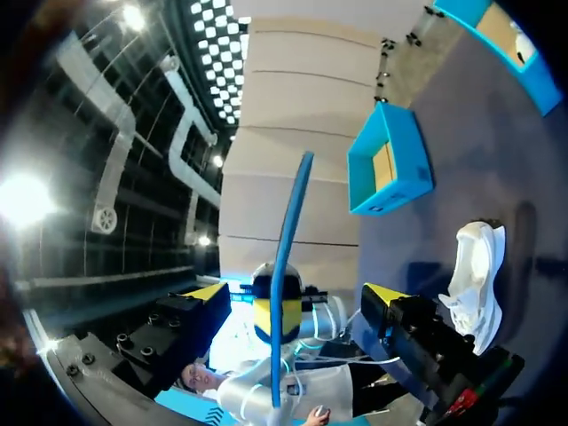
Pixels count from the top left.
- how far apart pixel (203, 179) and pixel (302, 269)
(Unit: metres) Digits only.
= 5.5
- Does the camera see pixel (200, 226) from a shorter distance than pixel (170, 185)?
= no
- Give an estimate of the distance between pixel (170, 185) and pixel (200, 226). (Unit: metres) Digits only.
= 2.0
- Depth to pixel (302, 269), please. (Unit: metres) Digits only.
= 2.0
